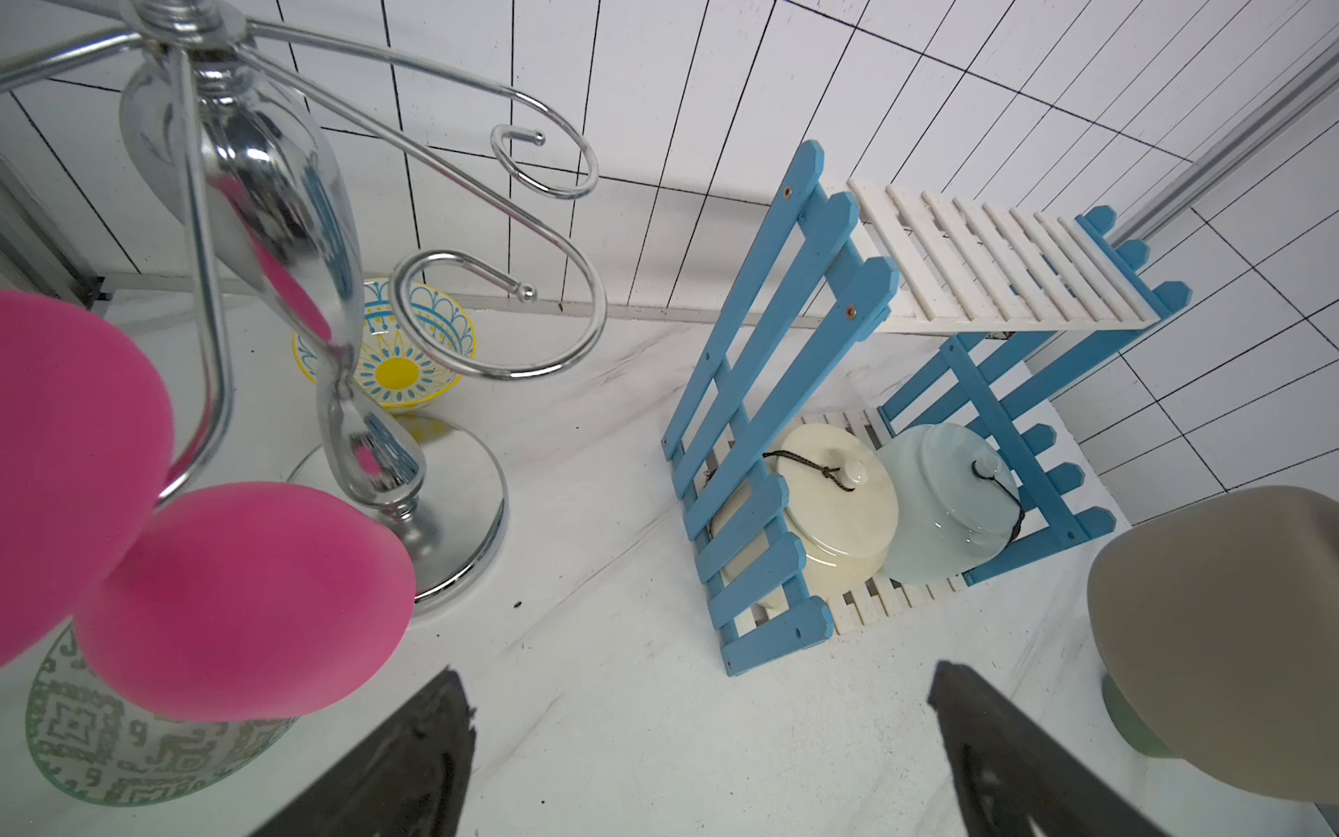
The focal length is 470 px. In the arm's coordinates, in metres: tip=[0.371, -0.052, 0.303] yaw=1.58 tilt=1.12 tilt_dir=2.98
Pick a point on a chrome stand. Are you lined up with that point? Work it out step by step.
Chrome stand: at (225, 141)
Spot straight below the gripper: (546, 752)
Error right in the picture ≈ -0.138 m
Error up in the picture ≈ 0.121 m
Picture right, in the arm's axes = (cos(yaw), sin(yaw)) = (cos(1.58), sin(1.58)) = (-0.009, 1.000)
Picture up, in the arm's axes = (-sin(yaw), cos(yaw)) = (-1.000, -0.009)
Move = error right · picture right + error up · picture up = -0.138 · (-0.009, 1.000) + 0.121 · (-1.000, -0.009) = (-0.120, -0.139) m
Goal = tip + move = (0.371, -0.052) + (-0.120, -0.139) = (0.251, -0.191) m
Distance to move = √((-0.120)² + (-0.139)²) = 0.184 m
Lined up (within 0.02 m)? 0.184 ≥ 0.02, so no
